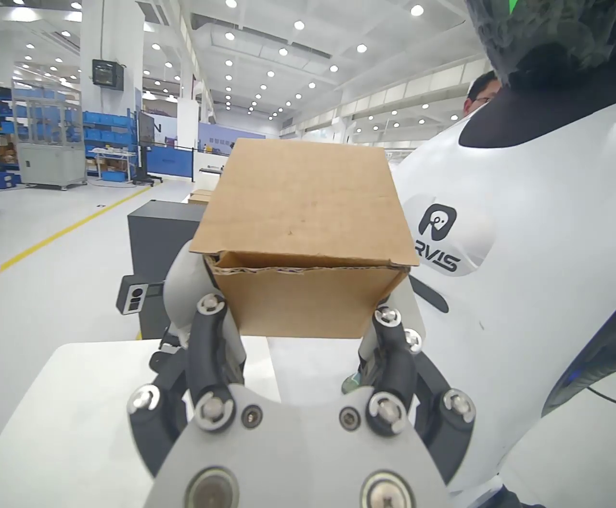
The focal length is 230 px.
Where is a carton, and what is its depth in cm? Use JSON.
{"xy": [303, 225], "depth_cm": 8.8}
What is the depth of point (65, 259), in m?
2.15
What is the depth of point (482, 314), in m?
0.18
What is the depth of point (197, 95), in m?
6.86
